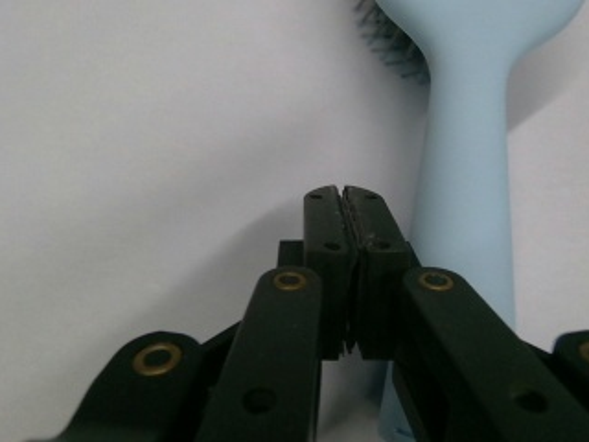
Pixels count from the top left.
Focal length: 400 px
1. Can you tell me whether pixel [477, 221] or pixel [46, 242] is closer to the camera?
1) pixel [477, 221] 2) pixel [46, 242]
1
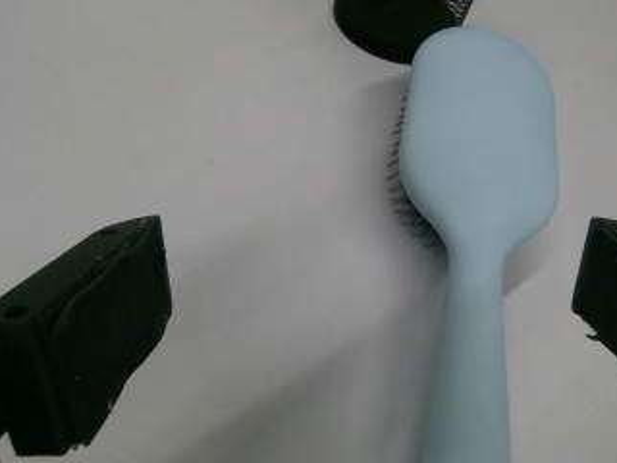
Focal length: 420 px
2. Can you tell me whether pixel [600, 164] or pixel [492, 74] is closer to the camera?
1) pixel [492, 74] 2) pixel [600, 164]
1
